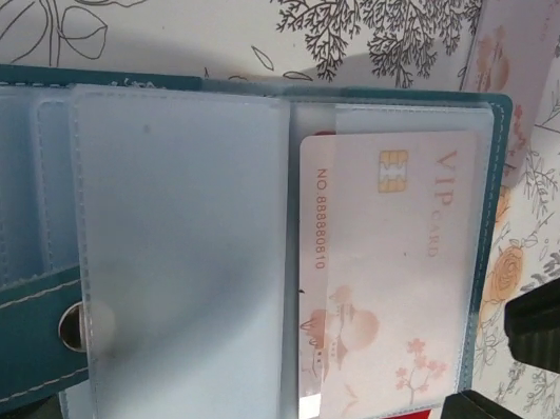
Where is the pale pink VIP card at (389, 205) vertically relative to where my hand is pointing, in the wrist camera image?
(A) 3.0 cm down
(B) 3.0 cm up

(B) 3.0 cm up

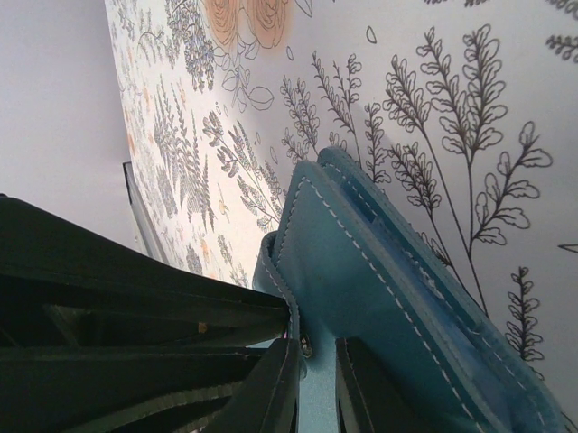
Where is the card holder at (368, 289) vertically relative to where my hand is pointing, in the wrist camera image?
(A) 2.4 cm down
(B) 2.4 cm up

(B) 2.4 cm up

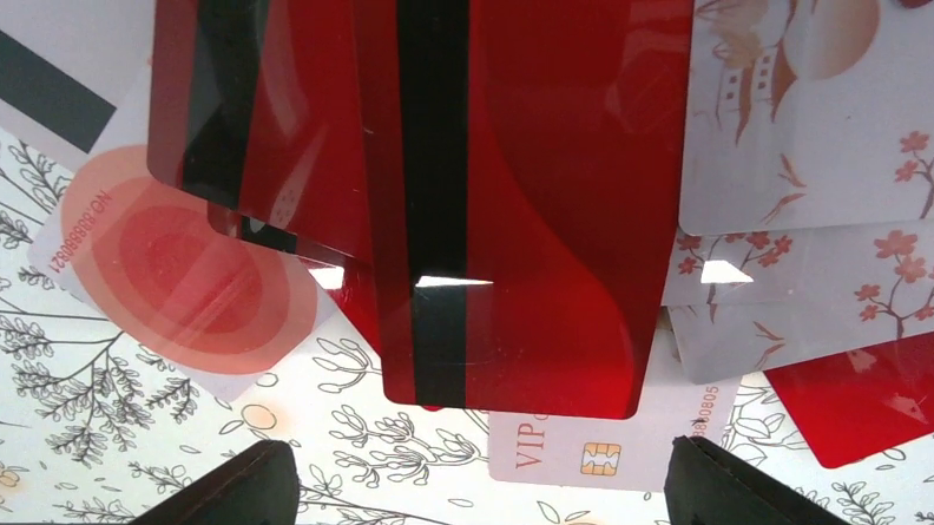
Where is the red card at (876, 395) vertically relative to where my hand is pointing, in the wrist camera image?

0.7 cm up.

